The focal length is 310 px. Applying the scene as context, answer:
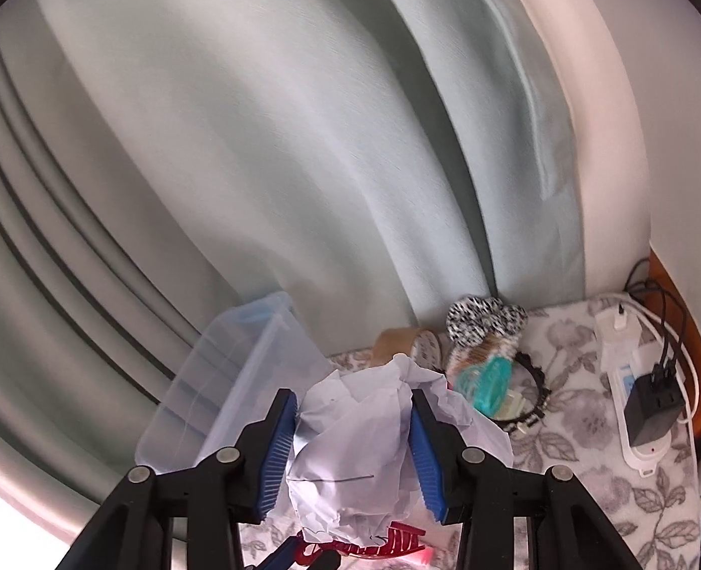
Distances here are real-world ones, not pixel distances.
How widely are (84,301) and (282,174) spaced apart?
1.253 feet

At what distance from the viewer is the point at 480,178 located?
0.235 meters

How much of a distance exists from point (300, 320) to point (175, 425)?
26.6 centimetres

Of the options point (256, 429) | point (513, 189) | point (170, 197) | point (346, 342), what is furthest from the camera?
point (346, 342)

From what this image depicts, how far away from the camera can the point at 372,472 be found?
9.2cm

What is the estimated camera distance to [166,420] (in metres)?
0.383

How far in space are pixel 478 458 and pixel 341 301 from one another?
0.363 m

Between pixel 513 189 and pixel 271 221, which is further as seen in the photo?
pixel 271 221

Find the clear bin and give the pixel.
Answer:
(235, 378)

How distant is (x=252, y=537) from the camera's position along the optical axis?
286 mm

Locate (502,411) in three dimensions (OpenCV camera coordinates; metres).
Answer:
(0.156, 0.125, 0.270)

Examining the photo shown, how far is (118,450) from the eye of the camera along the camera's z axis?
1.180 feet

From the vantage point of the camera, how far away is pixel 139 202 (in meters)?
0.371

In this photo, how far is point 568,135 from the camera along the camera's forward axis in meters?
0.184

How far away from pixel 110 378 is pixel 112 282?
0.157 meters

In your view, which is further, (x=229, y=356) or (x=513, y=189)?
(x=229, y=356)

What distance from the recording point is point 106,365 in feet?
1.243

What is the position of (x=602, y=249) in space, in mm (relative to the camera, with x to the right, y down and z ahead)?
(279, -46, 259)
